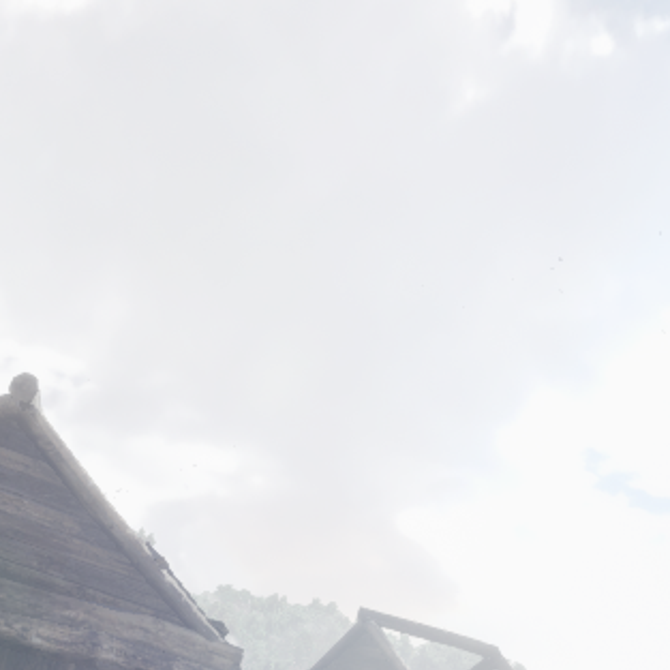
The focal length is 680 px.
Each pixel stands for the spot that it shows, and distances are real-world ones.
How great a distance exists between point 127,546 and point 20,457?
6.94ft

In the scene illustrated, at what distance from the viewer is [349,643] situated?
2250 centimetres

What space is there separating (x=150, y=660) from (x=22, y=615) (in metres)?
1.94

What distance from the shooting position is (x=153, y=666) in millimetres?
9319

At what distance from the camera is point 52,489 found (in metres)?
9.63

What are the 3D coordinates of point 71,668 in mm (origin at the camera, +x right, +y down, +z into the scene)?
(-3689, 4703, 8858)

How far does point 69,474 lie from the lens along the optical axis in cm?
967

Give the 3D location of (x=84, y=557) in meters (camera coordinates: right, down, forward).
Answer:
(-3.77, 3.37, 9.58)

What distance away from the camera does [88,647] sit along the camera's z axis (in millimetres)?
8975

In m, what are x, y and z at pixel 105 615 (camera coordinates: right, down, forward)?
(-3.37, 4.13, 9.38)

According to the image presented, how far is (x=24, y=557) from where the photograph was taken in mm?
9188

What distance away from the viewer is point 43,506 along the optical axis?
374 inches

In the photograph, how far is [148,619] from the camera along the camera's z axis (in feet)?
31.7

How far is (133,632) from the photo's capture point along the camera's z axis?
9.47 metres

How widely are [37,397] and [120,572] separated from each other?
295cm
